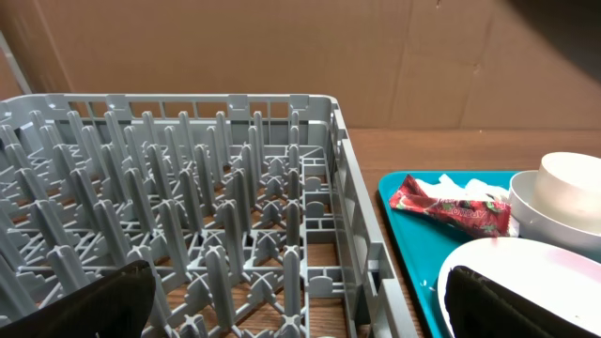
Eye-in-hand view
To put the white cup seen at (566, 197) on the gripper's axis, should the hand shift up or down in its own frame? down
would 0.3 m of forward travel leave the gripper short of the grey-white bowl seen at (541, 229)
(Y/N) N
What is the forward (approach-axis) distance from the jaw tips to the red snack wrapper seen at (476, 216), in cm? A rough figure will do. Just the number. 20
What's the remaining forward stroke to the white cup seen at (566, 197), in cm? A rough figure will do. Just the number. 17
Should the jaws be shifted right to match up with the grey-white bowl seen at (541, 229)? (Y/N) Y
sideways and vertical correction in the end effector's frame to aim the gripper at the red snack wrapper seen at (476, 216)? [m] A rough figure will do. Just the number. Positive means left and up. (-0.19, -0.11)
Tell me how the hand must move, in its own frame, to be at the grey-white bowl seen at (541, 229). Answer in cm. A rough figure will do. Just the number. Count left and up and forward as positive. (-24, -12, 18)
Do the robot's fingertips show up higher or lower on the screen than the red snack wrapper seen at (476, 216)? lower
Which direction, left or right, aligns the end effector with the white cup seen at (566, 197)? right
